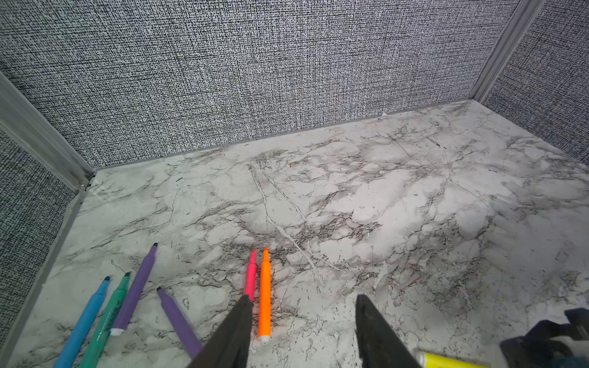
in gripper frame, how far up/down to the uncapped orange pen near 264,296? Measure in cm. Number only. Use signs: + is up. -17.1
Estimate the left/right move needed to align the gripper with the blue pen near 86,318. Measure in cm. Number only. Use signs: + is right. -28.5
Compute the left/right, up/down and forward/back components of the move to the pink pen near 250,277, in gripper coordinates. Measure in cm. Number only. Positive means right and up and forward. [-7.5, -16.2, 15.5]
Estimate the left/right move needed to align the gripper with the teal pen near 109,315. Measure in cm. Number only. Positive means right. -25.6
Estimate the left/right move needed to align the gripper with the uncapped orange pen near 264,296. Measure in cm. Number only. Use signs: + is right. -5.2
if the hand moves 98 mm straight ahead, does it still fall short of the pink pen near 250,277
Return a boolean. True
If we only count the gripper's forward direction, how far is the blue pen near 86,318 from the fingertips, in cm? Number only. 10.7
